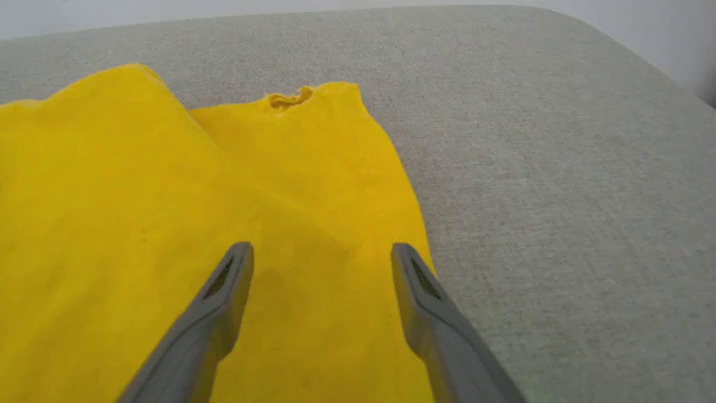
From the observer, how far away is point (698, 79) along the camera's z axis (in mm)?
636

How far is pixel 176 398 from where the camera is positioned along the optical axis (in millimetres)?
57

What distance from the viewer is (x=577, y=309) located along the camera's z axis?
12.0 centimetres

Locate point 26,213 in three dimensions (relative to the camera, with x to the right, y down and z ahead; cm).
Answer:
(-12.7, 0.4, 11.8)

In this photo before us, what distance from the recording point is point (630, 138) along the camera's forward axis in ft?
0.62

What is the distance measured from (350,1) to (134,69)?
0.36m

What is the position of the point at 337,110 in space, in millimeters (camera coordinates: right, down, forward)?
(-9, -40, 155)

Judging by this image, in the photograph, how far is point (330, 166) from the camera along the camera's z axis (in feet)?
0.47

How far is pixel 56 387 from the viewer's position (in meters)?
0.09

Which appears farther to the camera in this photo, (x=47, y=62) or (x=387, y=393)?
(x=47, y=62)

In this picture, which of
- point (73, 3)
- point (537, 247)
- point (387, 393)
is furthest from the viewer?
point (73, 3)

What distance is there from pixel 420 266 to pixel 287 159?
77 mm

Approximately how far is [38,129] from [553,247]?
0.746ft

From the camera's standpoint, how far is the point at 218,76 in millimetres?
203

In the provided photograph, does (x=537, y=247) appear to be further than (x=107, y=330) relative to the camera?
Yes

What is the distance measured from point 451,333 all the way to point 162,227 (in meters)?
0.10

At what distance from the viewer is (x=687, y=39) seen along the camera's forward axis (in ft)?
1.87

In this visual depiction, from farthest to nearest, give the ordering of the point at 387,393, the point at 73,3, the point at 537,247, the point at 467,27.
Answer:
the point at 73,3, the point at 467,27, the point at 537,247, the point at 387,393

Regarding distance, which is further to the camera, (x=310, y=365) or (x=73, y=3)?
(x=73, y=3)

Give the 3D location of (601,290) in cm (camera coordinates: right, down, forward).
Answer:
(8.4, 3.1, 12.6)

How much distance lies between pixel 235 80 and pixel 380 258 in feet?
0.48

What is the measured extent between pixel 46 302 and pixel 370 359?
10.3cm

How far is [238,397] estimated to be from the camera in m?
0.09
